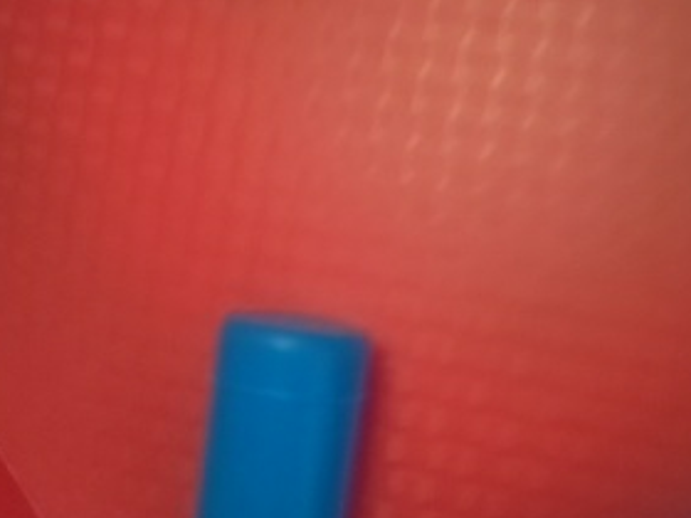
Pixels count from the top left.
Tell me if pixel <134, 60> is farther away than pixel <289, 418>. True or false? true
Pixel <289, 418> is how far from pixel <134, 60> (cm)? Best guess: 10 cm.
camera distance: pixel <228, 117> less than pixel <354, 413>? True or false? false
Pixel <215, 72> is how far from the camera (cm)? Its depth is about 20 cm.
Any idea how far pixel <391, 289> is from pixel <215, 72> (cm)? They're about 7 cm apart.
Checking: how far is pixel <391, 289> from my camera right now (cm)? It's about 19 cm away.
